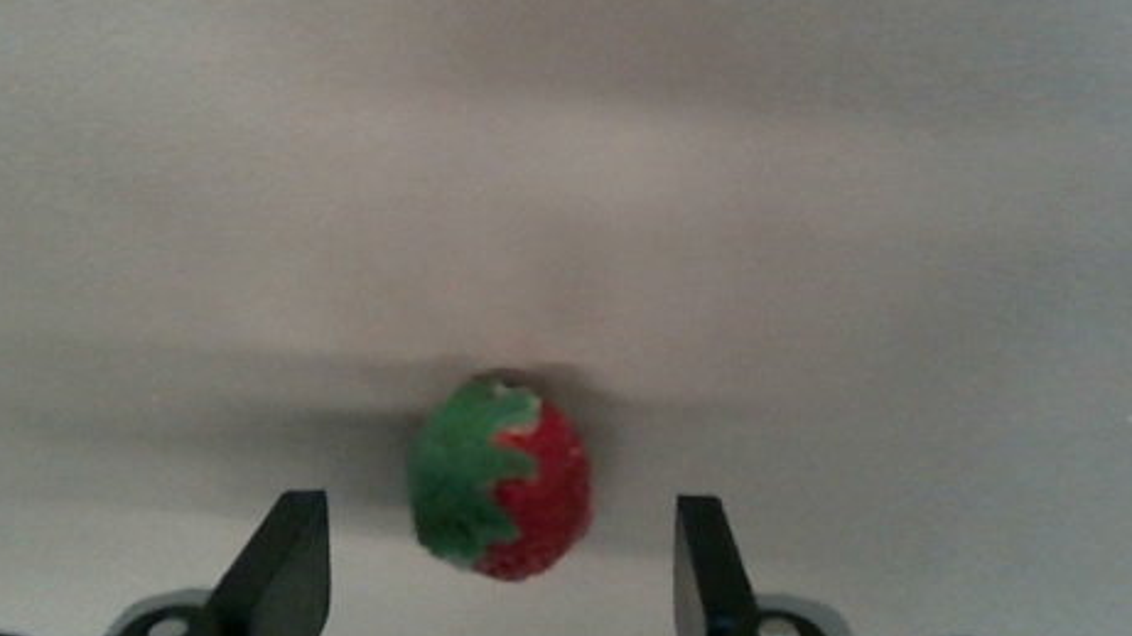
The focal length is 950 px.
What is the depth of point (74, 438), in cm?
17.1
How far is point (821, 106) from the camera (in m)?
0.150
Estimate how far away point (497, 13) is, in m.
0.144
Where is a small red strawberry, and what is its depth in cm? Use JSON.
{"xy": [497, 472], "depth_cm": 15.1}
